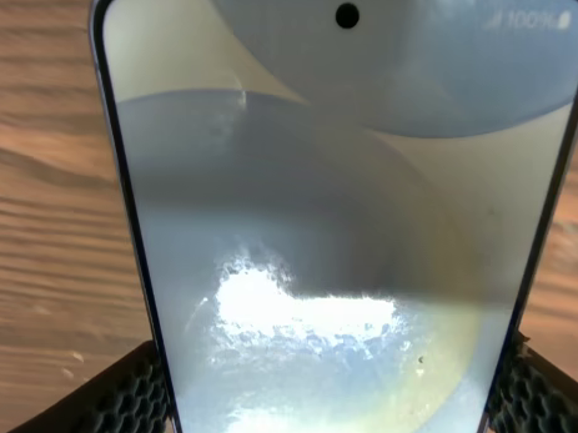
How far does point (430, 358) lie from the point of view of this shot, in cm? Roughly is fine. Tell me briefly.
Point (430, 358) sits 8 centimetres from the camera.
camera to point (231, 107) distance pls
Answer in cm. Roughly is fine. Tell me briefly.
Relative to the camera, point (231, 107) sits at a depth of 7 centimetres.
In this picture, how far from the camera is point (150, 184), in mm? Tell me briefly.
From where the picture was taken, point (150, 184) is about 74 millimetres away.
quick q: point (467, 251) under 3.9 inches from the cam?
Yes
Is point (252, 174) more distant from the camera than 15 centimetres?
No
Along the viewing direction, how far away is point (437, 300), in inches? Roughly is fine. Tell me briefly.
Point (437, 300) has a depth from the camera of 3 inches.
